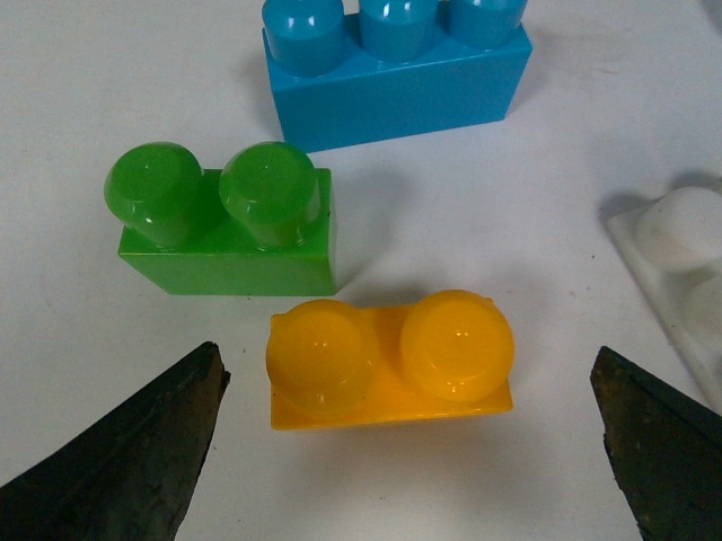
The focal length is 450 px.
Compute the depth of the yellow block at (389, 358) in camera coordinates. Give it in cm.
about 11.6 centimetres

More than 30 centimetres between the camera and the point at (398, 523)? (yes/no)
no

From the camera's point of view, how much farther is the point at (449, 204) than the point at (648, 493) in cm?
about 9.8 centimetres

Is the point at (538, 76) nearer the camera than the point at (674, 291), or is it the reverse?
the point at (674, 291)

